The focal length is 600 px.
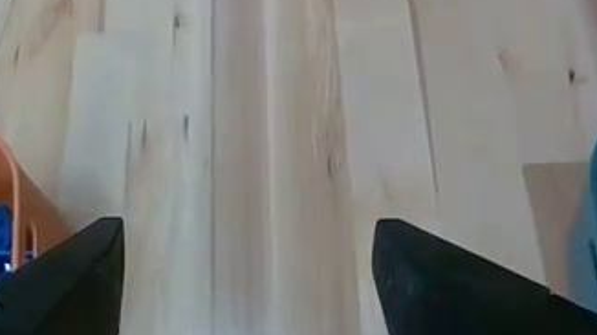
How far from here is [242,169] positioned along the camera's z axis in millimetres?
345

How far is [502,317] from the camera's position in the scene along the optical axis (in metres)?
0.075

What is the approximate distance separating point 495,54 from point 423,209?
10.2cm

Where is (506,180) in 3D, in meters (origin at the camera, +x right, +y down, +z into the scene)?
(0.105, 0.006, 0.329)

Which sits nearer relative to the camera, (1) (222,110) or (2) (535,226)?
(2) (535,226)

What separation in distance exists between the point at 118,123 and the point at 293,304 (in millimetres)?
157

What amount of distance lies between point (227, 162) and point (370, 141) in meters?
0.082

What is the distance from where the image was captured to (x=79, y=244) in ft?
0.291

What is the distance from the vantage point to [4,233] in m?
0.314

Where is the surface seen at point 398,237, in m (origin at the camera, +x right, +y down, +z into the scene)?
(0.016, 0.011, 0.102)

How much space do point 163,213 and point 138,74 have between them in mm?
99

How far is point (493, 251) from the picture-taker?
317 millimetres

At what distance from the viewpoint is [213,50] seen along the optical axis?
14.84 inches

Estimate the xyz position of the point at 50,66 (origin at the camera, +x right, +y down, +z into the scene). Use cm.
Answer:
(-17.1, -7.0, 38.7)

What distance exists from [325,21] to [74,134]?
175 mm

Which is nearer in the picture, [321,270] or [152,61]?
[321,270]

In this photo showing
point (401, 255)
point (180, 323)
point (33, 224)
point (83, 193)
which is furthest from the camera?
point (83, 193)

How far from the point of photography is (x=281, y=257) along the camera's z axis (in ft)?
1.064

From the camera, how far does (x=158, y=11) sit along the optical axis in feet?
1.289

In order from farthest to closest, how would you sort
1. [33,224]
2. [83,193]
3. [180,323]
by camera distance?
[83,193] → [180,323] → [33,224]

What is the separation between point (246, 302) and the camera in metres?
0.318

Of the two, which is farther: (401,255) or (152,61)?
(152,61)
